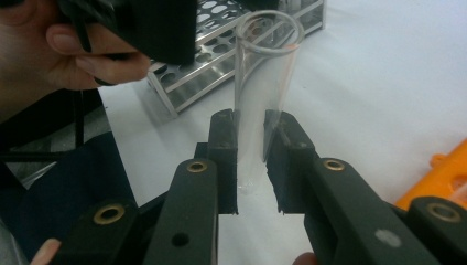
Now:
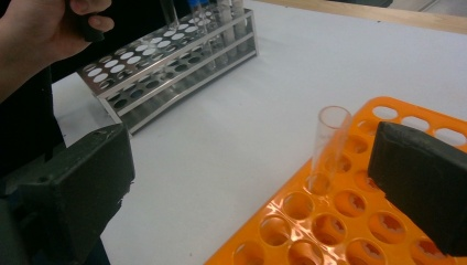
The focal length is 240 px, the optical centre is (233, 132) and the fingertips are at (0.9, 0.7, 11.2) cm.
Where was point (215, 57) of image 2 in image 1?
[274, 29]
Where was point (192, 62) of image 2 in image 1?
[254, 33]
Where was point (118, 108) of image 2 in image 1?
[165, 84]
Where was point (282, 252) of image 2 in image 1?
out of view
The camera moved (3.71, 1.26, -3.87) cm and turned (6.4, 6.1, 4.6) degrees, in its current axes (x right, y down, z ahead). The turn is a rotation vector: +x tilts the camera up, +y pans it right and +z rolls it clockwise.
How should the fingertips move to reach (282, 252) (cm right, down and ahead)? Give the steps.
In image 1: out of view, so can't triangulate
Depth by eye ≈ 13.8 cm
Right of the camera = (x − centre x) × depth ÷ focal length = (282 − 233) × 13.8 ÷ 240 = 2.8 cm
Down from the camera = (y − centre y) × depth ÷ focal length = (252 − 132) × 13.8 ÷ 240 = 6.9 cm
From the fingertips = (right, down, depth) − fingertips = (2.8, 6.9, 13.8) − (0.9, 0.7, 11.2) = (1.9, 6.2, 2.6) cm
Would closing now pinch that exact spot? no
